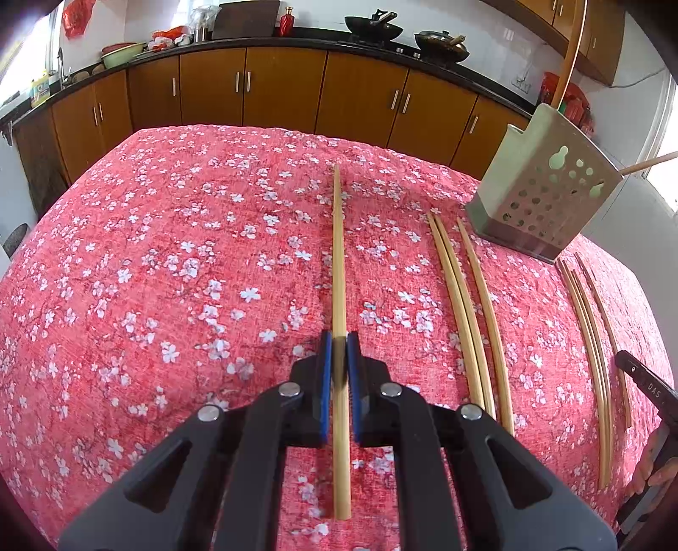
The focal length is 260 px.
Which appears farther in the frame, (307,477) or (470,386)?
(470,386)

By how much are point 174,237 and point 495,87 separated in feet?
7.006

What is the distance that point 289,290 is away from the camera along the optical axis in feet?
0.482

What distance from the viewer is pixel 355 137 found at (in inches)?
47.30

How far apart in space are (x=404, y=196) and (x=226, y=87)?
1.273 meters

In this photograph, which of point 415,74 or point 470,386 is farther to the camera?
point 415,74

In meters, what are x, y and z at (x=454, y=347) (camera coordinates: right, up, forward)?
(0.070, -0.043, 0.143)

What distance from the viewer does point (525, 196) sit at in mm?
181

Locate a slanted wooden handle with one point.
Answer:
[648, 163]

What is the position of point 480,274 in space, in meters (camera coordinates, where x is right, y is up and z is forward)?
(0.111, 0.002, 0.182)

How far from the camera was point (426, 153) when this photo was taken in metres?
1.243

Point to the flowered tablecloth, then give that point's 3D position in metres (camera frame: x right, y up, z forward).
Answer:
(169, 254), at (-0.111, 0.015, 0.145)

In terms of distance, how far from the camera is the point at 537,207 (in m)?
0.184

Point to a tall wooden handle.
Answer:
(568, 55)

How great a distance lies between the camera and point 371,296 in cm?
15.5

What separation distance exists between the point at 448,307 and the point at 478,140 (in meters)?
1.420

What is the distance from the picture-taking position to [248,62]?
2.814 feet

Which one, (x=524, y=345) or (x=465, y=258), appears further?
(x=465, y=258)

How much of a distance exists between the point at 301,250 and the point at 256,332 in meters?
0.064

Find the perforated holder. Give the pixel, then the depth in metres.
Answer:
[546, 198], 0.174 metres

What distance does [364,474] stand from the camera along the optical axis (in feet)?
0.301
